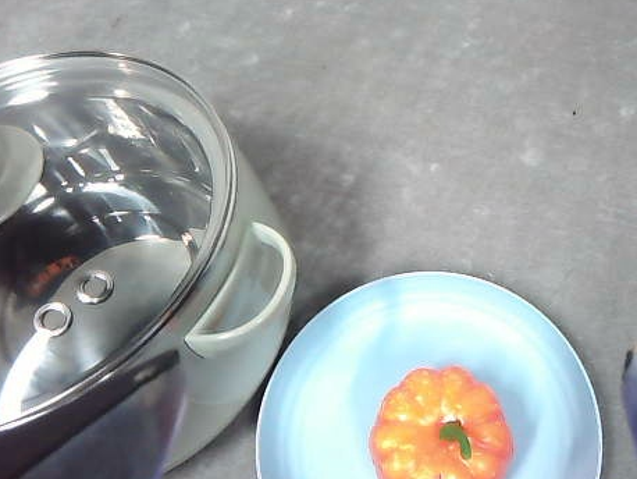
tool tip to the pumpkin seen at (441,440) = 0.21 metres
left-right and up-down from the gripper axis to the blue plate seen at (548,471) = 0.08 metres right, then 0.18 metres down
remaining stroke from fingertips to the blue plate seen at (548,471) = 0.18 metres
